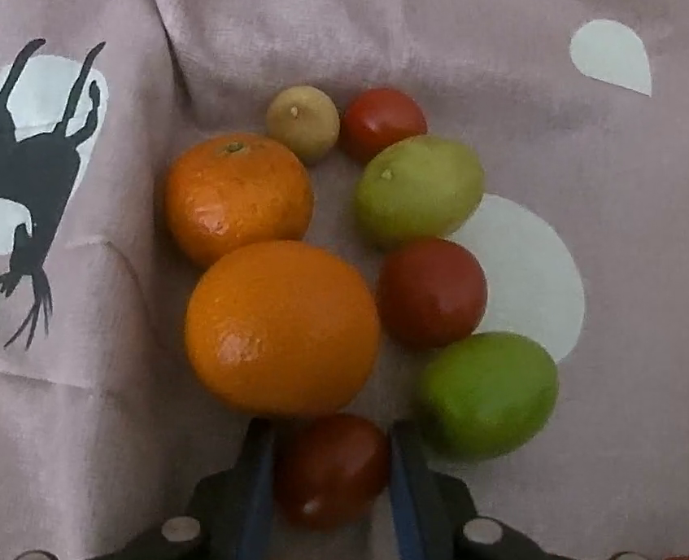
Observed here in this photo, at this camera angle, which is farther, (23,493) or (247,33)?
(247,33)

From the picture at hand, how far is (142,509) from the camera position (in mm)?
86

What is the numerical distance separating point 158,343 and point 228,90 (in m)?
0.087

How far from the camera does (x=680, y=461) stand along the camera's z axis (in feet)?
0.460

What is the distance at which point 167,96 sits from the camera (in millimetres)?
136

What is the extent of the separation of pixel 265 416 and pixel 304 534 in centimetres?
3.3

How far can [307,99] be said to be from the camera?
0.153 m

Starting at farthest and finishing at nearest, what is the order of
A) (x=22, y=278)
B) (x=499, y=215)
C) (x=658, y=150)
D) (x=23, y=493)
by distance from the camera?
(x=658, y=150), (x=499, y=215), (x=22, y=278), (x=23, y=493)

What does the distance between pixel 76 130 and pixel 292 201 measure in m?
0.075

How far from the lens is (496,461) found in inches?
5.13

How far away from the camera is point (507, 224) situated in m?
0.175

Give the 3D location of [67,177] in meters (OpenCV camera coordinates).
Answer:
(-0.081, -0.031, 0.130)

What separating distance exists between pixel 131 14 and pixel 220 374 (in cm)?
12.3

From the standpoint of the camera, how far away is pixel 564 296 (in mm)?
164

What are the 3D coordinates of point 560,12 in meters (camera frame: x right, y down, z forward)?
(0.114, -0.144, 0.222)

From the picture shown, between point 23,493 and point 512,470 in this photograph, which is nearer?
point 23,493

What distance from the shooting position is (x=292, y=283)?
10.2 cm
